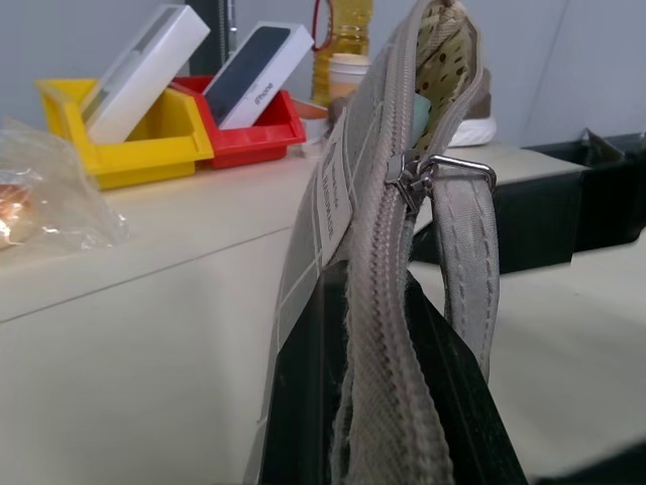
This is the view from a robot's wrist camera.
Prompt: Find the distance between the zipper slider at column 413, row 172 and the camera.
1) 144 millimetres
2) 79 millimetres
Response: 2

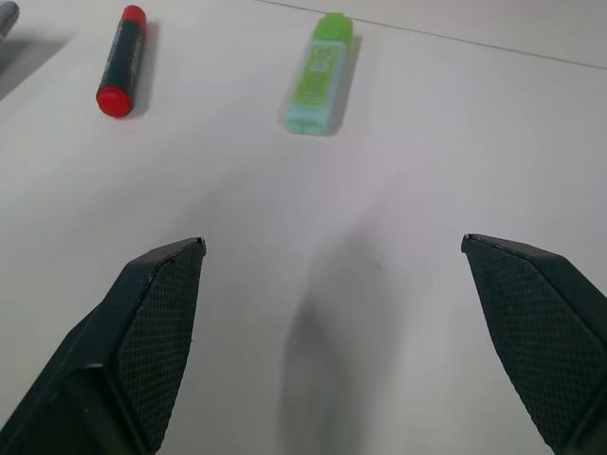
Prompt: Find the distance between the marker at column 121, row 62 and the camera.
1) 108 millimetres
2) 1082 millimetres
3) 233 millimetres
4) 502 millimetres
Response: 3

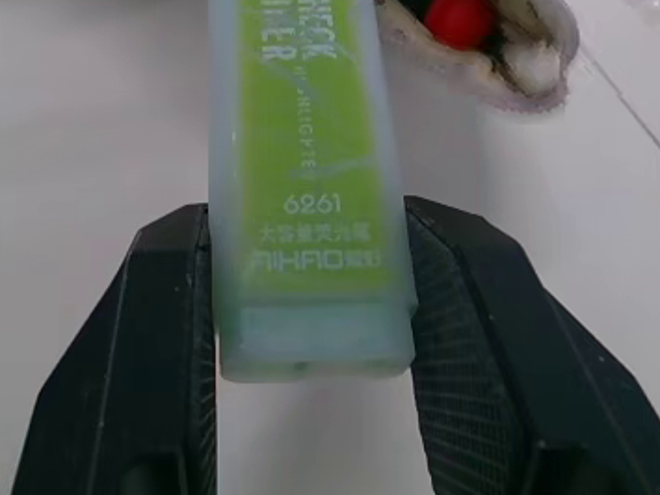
Prompt: Find the distance between the highlighter at column 300, row 75 and the camera.
1) 50 millimetres
2) 172 millimetres
3) 93 millimetres
Response: 3

